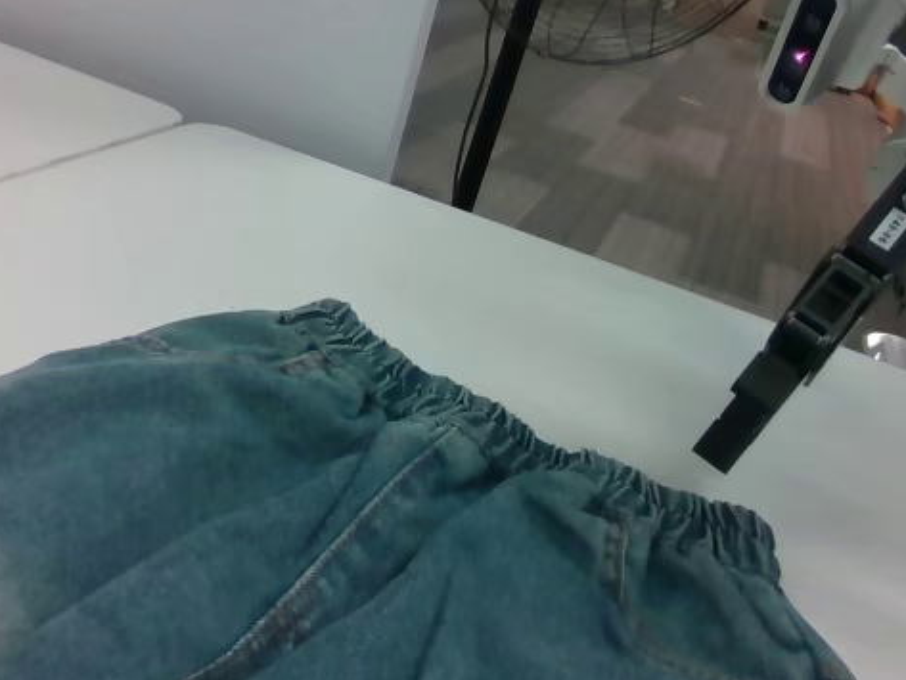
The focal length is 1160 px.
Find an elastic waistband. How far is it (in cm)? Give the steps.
Location: (399, 385)
Opposite edges: (282, 317), (778, 570)
Size in the image = √((778 − 282)² + (570 − 317)²) = 557 px
Actual size ≈ 22.2 cm
Distance from the camera = focal length × actual size ÷ size in the image = 1160 × 22.2 ÷ 557 = 46.2 cm
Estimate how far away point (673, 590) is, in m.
0.410
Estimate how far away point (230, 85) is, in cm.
89.1
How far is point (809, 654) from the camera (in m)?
0.391
